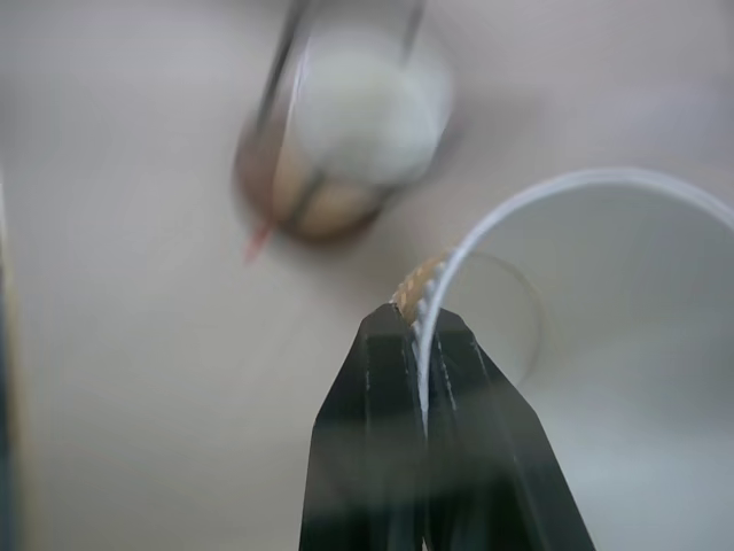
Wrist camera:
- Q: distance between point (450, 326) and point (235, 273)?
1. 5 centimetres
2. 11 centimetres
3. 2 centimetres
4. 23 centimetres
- 4.
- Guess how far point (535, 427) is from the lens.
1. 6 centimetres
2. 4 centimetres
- 1.
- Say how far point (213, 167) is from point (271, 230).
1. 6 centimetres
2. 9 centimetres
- 1.
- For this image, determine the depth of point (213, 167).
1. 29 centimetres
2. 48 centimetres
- 1.
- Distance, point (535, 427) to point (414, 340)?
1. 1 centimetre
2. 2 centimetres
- 2.
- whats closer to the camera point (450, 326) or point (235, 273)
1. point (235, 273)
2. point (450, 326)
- 2.
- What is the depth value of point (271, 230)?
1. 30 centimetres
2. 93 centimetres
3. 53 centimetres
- 1.
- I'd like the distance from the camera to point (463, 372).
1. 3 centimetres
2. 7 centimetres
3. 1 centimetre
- 2.
